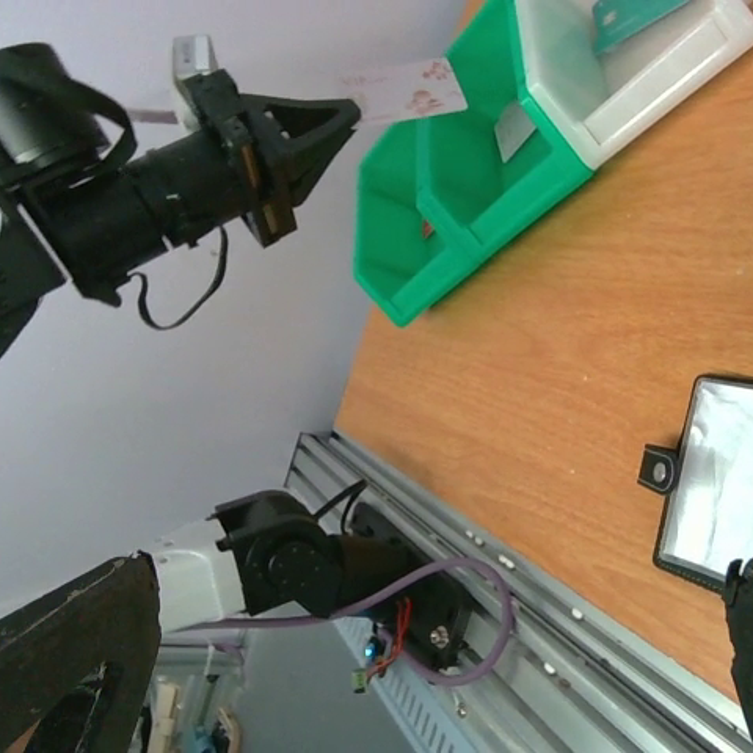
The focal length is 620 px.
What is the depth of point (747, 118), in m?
0.34
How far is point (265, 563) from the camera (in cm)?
41.8
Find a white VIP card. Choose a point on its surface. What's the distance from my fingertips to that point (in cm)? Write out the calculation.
Where the fingertips would meet: pixel (440, 590), depth ≈ 9.5 cm
White VIP card: pixel (414, 90), depth ≈ 43.6 cm
Ahead = object depth - fingertip depth = 43.6 - 9.5 = 34.1 cm
Right of the fingertips ≈ -1.6 cm
Down from the fingertips ≈ -23.4 cm
Distance = sqrt(ahead^2 + right^2 + down^2) = sqrt(34.1^2 + (-1.6)^2 + (-23.4)^2) = 41.4 cm
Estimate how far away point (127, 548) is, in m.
0.70
